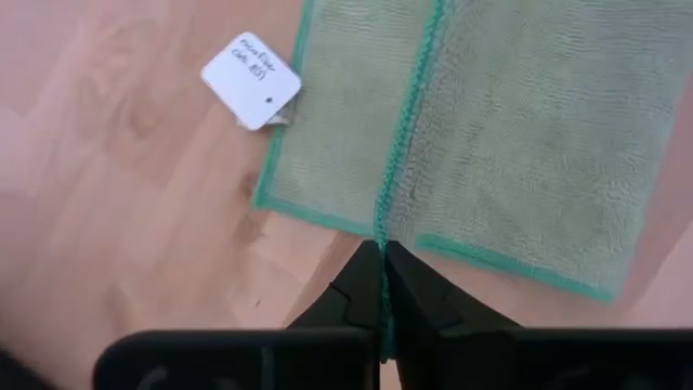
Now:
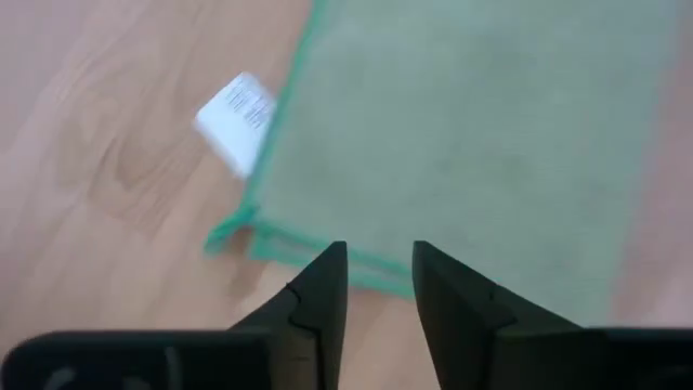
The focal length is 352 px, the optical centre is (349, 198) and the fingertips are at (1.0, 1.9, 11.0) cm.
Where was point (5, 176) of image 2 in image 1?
[30, 130]
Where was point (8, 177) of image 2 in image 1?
[32, 131]
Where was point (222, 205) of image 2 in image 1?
[228, 153]
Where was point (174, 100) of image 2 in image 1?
[180, 56]
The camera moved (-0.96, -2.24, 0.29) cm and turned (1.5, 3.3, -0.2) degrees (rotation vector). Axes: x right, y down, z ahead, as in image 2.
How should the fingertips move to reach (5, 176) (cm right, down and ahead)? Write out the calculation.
Match in image 1: (30, 130)
Lens distortion: small
Corrected for the turn = (30, 130) rotated by (-1.5, -3.3, 0.2) degrees = (-7, 135)
Shift in y = 135 − 176 = -41 px
Pixels from centre = 135 − 198 = -63 px
Depth = (focal length × move down − pixels from centre × move ahead) / shift = (352 × (-2.24) − (-63) × 0.29) / (-41) = (-788.48 − (-18.27)) / (-41) = -770.21 / (-41) = 18.8 cm
Right of the camera ≈ -18.6 cm
Down from the camera ≈ -1.2 cm
Offset = (right, down, depth) − fingertips = (-18.6, -1.2, 18.8) − (1.0, 1.9, 11.0) = (-19.6, -3.1, 7.8) cm
If I closed now, would that point be between the fingertips? no
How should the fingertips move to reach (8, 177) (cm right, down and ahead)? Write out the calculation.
Match in image 1: (32, 131)
Lens distortion: small
Corrected for the turn = (32, 131) rotated by (-1.5, -3.3, 0.2) degrees = (-5, 136)
Shift in y = 136 − 177 = -41 px
Pixels from centre = 136 − 198 = -62 px
Depth = (focal length × move down − pixels from centre × move ahead) / shift = (352 × (-2.24) − (-62) × 0.29) / (-41) = (-788.48 − (-17.98)) / (-41) = -770.5 / (-41) = 18.8 cm
Right of the camera ≈ -18.5 cm
Down from the camera ≈ -1.1 cm
Offset = (right, down, depth) − fingertips = (-18.5, -1.1, 18.8) − (1.0, 1.9, 11.0) = (-19.5, -3.0, 7.8) cm
If I closed now, would that point be between the fingertips? no
